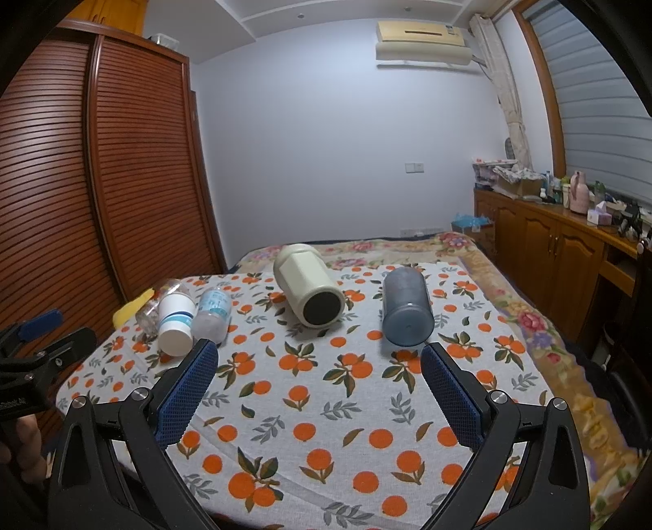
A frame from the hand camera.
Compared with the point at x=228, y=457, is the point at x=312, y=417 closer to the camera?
nope
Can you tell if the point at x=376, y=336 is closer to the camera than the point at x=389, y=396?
nope
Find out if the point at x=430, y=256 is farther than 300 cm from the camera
nope
